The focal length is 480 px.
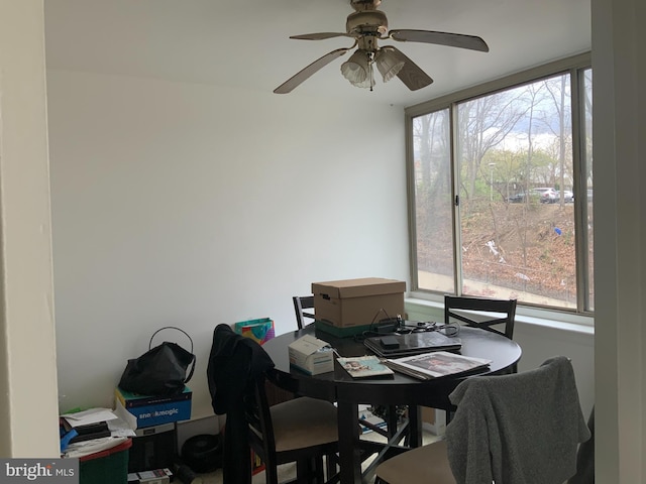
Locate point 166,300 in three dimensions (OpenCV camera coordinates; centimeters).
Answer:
(-106, 40, 323)

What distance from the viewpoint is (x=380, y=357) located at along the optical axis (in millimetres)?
2107

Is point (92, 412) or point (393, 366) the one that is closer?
point (393, 366)

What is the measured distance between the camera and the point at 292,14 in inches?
90.0

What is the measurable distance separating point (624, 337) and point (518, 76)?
2623 millimetres

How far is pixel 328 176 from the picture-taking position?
388cm

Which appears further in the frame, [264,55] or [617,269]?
[264,55]

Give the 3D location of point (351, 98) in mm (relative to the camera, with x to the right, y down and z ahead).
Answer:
(234, -1168, 3900)

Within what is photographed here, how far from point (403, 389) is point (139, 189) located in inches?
87.8

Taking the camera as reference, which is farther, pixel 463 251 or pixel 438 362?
pixel 463 251

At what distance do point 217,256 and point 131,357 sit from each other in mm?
864

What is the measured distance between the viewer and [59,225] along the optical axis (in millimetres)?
2922

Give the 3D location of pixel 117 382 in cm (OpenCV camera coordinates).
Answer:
(-130, 89, 305)

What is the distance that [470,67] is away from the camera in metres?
3.20

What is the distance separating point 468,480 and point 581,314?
1.97 meters

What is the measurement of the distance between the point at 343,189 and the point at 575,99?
5.77 ft

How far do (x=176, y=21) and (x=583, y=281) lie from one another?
9.16 ft

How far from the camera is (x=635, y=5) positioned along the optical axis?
113 cm

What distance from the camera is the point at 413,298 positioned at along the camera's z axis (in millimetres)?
4199

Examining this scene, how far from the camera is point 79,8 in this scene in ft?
7.00

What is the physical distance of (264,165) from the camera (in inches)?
142

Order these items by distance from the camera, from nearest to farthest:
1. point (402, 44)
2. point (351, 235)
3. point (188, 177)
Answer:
point (402, 44) < point (188, 177) < point (351, 235)

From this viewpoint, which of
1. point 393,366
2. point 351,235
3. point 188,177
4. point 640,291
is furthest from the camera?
point 351,235
